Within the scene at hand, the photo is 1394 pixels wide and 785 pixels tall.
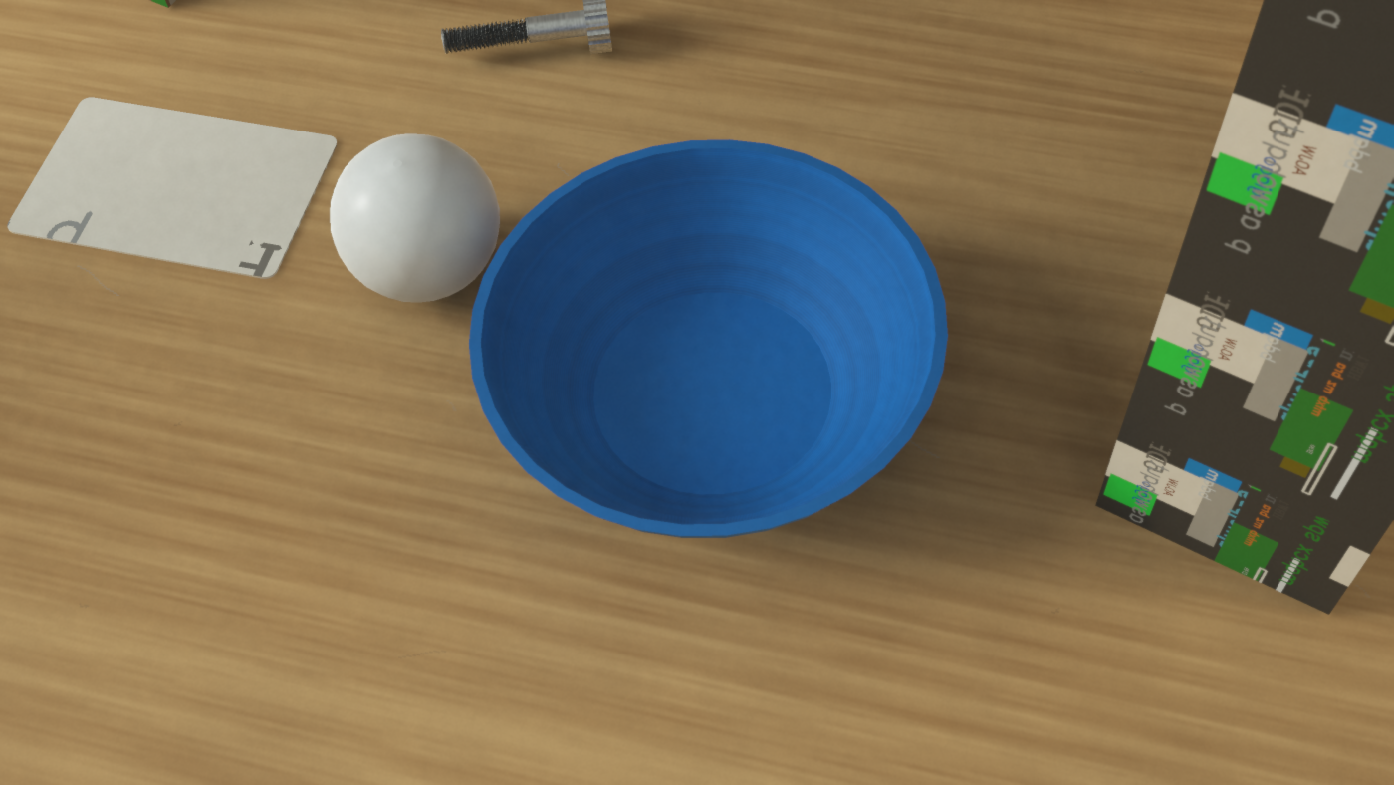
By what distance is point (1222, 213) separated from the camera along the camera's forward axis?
0.983ft

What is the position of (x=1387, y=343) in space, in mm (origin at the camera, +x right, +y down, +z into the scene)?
(131, -9, 303)

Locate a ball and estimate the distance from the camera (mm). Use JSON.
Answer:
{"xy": [414, 217], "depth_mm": 415}

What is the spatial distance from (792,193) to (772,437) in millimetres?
67

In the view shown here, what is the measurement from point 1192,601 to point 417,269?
21.4 centimetres

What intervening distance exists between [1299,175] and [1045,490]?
5.59 inches

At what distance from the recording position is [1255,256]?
0.997 ft

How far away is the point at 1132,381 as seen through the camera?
42.4 centimetres

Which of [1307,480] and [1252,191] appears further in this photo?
[1307,480]

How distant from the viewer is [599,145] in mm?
477

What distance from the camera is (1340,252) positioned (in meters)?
0.291

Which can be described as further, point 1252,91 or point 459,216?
point 459,216

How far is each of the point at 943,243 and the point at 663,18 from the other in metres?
0.122

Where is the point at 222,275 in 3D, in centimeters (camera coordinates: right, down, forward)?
(-13.6, -3.4, 45.9)

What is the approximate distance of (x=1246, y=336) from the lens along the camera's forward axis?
1.060 ft

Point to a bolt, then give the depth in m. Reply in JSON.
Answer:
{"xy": [537, 30], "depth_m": 0.487}

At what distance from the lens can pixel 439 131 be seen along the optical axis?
0.484m

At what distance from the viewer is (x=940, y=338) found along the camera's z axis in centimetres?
39.2

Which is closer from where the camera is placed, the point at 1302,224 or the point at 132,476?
the point at 1302,224
